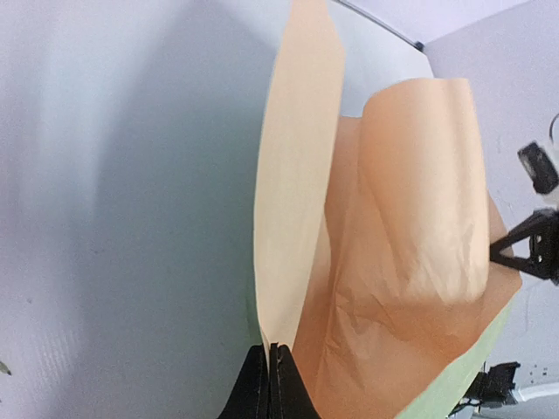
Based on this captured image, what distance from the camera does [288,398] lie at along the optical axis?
0.061 m

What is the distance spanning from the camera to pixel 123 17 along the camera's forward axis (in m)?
0.214

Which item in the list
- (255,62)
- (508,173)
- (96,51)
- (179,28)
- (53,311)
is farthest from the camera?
(508,173)

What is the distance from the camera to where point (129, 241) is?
20.1 cm

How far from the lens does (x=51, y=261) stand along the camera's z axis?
0.541 ft

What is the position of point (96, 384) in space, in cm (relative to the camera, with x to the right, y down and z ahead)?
(-13.0, 13.3, 16.5)

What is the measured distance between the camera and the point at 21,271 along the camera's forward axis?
0.493ft

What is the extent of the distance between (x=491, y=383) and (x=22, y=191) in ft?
2.437

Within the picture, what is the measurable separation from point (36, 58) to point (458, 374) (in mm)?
433

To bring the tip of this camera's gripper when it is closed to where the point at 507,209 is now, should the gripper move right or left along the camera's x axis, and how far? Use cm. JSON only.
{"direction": "right", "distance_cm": 53.7}

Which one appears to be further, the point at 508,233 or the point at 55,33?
the point at 508,233

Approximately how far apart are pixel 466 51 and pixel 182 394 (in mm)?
851

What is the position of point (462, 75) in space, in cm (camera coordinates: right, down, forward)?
(47.1, -31.8, 58.5)

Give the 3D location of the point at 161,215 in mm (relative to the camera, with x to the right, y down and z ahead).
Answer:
(-85, 8, 218)

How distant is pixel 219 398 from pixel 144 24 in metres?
0.345

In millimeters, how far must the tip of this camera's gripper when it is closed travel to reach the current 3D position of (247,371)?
22

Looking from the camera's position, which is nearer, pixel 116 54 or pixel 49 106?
pixel 49 106

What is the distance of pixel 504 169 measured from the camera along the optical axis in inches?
21.01

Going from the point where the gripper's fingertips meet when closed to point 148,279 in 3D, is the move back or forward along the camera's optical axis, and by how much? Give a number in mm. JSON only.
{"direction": "forward", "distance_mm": 111}

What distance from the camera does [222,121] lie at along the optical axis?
10.27 inches

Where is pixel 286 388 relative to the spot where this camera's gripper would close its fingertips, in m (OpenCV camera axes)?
(0.003, -0.005, -0.028)

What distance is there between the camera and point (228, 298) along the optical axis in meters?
0.240

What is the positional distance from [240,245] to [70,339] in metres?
0.159

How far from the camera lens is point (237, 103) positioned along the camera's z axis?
0.273 m

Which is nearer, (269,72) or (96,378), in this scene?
(96,378)

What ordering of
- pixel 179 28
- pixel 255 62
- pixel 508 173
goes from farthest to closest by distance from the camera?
pixel 508 173, pixel 255 62, pixel 179 28

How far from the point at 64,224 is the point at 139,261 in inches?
2.46
